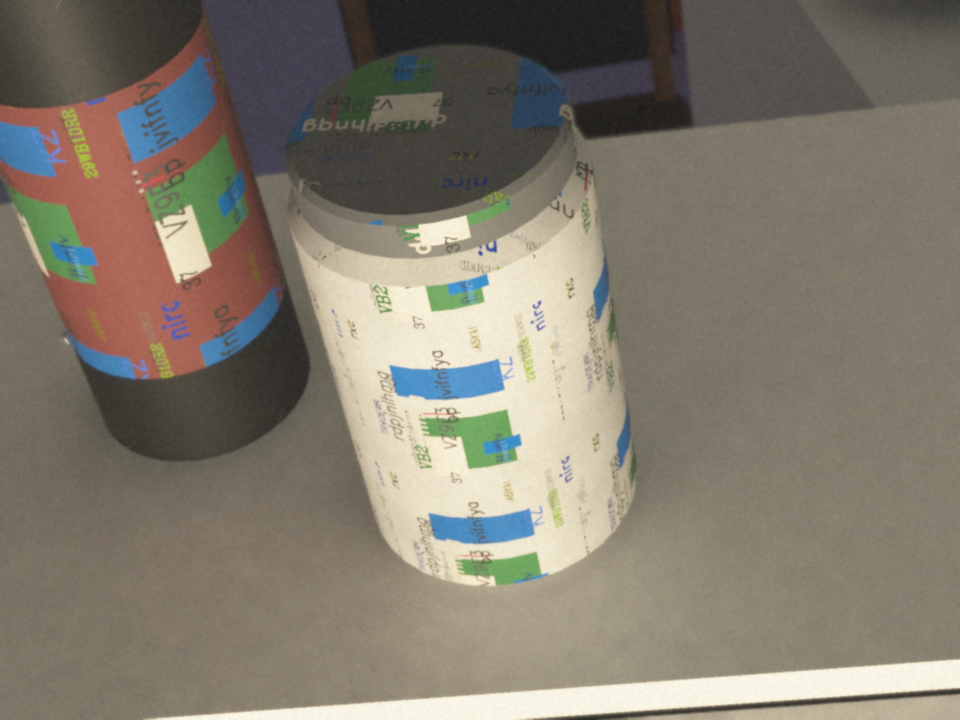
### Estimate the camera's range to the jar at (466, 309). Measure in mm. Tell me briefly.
502 mm or so.

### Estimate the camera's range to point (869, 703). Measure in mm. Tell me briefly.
553 mm or so.

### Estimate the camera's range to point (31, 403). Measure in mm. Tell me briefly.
682 mm or so.

